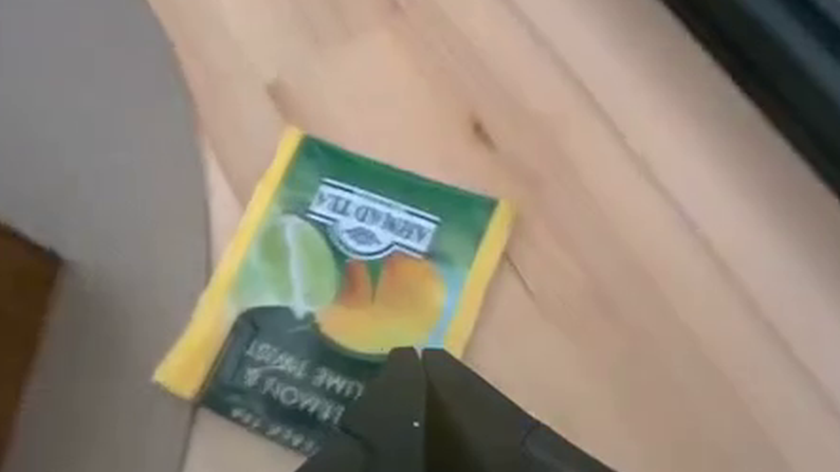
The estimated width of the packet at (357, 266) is 6 cm.
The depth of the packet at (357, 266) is 15 cm.
